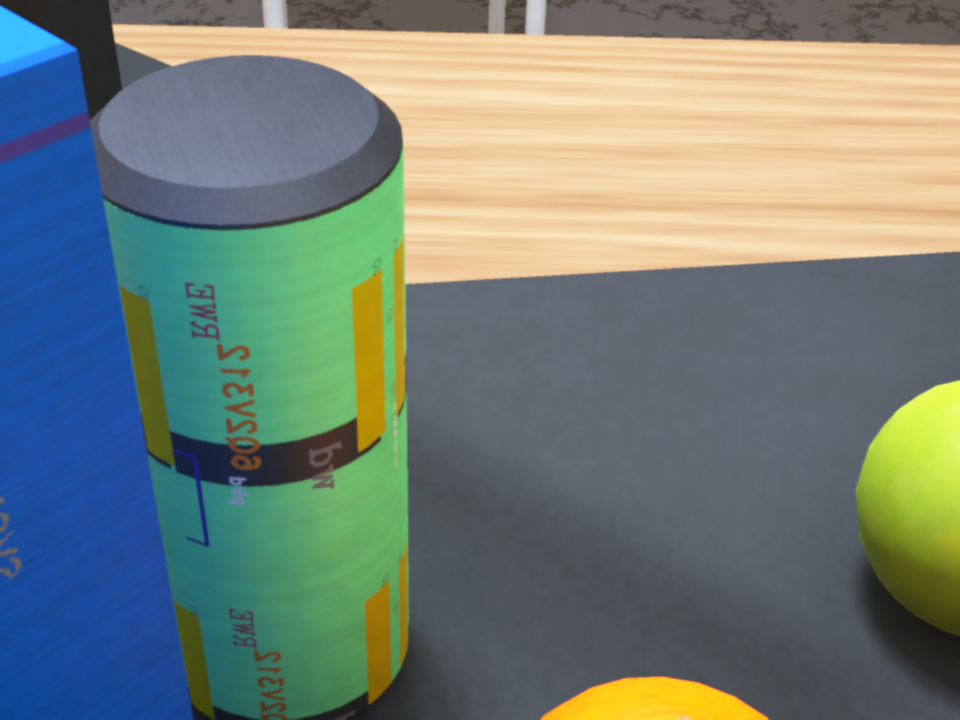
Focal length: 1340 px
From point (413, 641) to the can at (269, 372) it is 10.8 cm.
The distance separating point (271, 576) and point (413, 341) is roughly 15.2 cm.
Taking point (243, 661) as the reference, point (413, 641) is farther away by 4.1 cm.
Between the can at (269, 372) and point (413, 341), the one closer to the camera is the can at (269, 372).
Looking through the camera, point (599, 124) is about 50.1 cm away.
